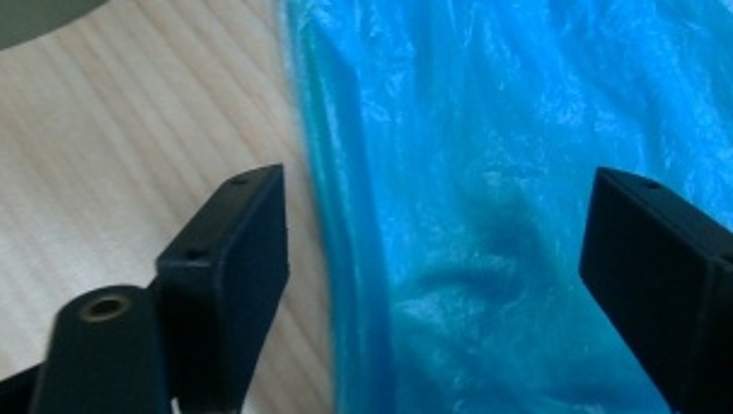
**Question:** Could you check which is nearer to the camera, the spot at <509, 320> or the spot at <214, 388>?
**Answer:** It looks like the spot at <214, 388> is nearer.

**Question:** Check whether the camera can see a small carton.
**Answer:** no

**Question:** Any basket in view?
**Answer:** no

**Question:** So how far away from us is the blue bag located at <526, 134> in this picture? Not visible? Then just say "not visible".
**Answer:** The depth is 12.2 centimeters.

